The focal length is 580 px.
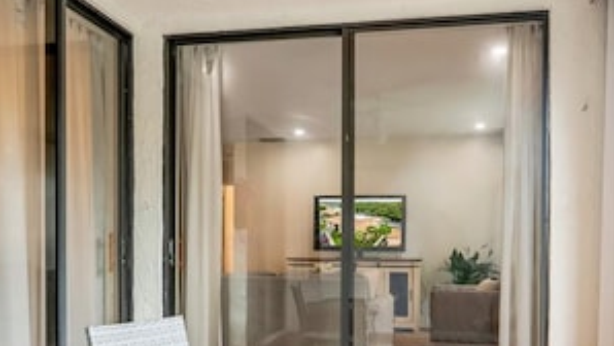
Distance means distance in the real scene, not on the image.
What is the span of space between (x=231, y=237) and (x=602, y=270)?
2.26 m

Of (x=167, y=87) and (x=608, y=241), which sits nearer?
(x=608, y=241)

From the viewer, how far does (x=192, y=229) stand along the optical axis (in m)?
3.95

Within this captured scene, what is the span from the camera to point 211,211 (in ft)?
12.9

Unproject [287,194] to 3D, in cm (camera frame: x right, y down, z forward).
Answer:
(-12, 15, 381)

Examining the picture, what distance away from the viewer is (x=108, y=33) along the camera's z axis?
3881 mm

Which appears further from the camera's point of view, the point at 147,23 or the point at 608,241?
the point at 147,23

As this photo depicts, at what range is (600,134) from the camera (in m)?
3.25

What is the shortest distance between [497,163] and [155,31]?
2.37m

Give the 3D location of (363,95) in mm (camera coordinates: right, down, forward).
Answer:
(362, -466, 3731)

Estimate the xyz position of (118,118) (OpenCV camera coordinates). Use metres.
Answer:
(-1.22, -0.33, 3.91)

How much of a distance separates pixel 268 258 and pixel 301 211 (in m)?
0.39

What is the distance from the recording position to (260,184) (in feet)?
12.7

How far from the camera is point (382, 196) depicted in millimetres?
3597

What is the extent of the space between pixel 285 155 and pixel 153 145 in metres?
0.88

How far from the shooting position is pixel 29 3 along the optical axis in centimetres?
322

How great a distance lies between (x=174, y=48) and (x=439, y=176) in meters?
1.97

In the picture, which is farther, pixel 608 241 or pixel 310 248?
pixel 310 248

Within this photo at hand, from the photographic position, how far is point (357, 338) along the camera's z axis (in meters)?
3.57

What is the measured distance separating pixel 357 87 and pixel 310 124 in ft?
1.24

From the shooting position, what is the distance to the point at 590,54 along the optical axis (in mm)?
3344
